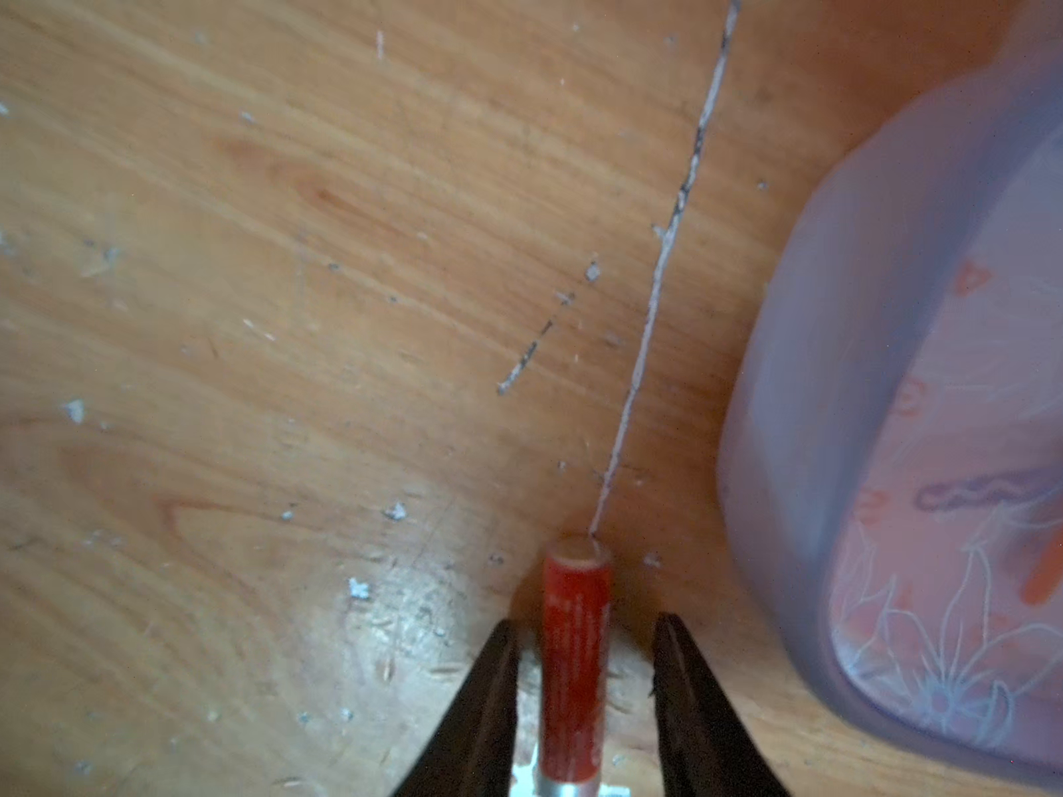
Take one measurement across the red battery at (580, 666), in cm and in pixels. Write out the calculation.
Physical span ≈ 1.2 cm
Opposite edges: (542, 665), (606, 667)
Span in pixels = √((606 − 542)² + (667 − 665)²) = 64 px
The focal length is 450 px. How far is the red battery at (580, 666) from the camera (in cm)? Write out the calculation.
Distance from the camera = focal length × physical span ÷ span in pixels = 450 × 1.2 ÷ 64 = 8.4 cm
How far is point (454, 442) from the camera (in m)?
0.093
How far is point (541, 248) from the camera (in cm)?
9.0
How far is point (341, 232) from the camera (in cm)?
8.8
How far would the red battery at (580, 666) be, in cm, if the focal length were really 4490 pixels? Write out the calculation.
Distance from the camera = focal length × physical span ÷ span in pixels = 4490 × 1.2 ÷ 64 = 84.2 cm
